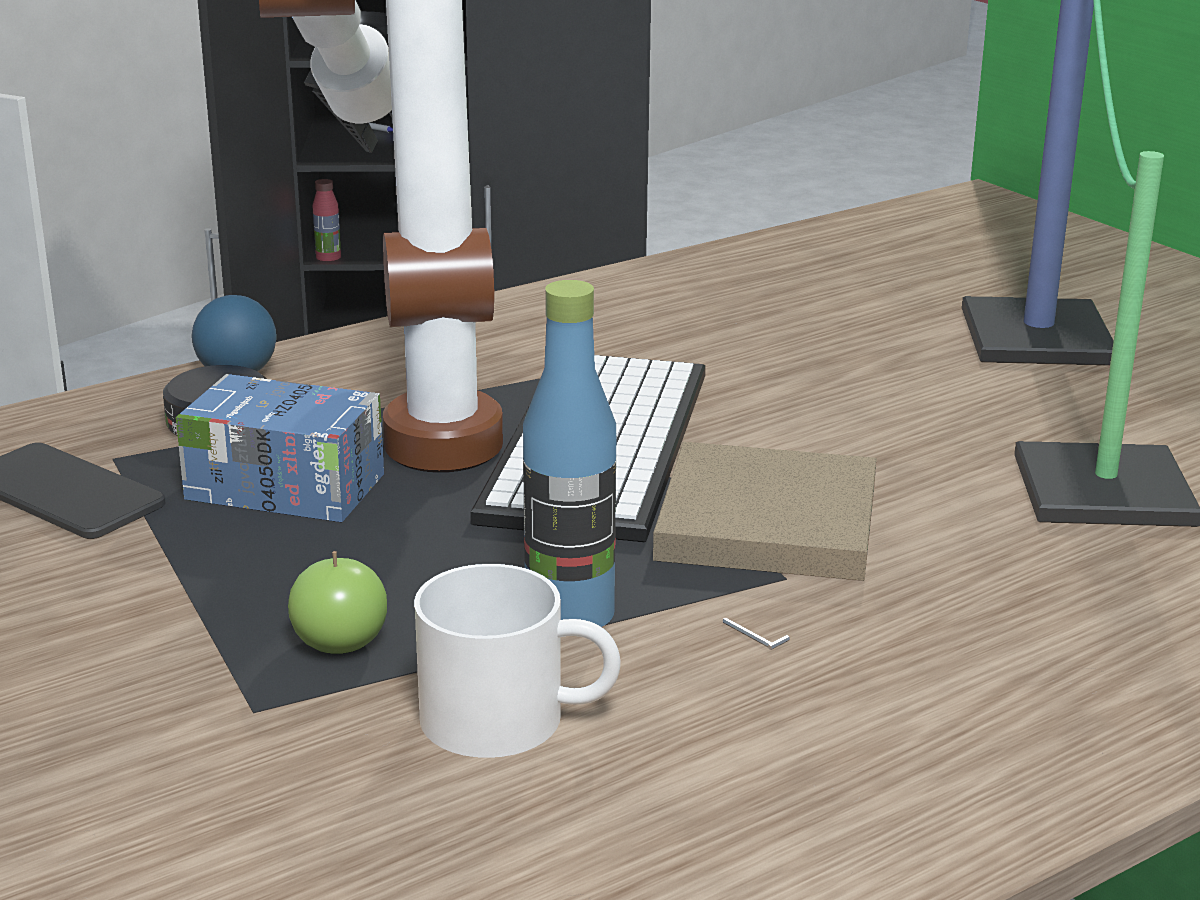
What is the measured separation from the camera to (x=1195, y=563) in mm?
1295

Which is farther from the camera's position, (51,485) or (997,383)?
(997,383)

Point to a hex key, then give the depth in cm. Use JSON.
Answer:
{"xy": [755, 636], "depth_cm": 119.8}

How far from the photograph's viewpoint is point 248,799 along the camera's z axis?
1.043m

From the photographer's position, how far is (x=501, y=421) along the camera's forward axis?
1.436 metres

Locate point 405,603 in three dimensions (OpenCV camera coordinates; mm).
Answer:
(-131, 104, 1237)

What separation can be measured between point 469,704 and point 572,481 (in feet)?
0.546

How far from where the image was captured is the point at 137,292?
3.913 m

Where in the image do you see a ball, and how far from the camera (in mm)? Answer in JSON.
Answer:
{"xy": [234, 333], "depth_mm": 1531}

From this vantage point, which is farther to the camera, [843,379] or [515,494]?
[843,379]

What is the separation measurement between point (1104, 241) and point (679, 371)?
0.599m

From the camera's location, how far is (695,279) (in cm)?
179.7

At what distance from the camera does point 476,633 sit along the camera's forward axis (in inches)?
44.83

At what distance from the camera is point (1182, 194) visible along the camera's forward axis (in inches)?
73.24

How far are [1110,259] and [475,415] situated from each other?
2.524 ft

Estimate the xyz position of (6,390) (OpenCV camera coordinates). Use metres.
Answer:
(-0.811, -0.081, 2.500)

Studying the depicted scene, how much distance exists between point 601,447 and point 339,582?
0.186 m

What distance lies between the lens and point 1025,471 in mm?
1398

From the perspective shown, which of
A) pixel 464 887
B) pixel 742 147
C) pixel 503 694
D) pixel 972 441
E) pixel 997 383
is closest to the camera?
pixel 464 887
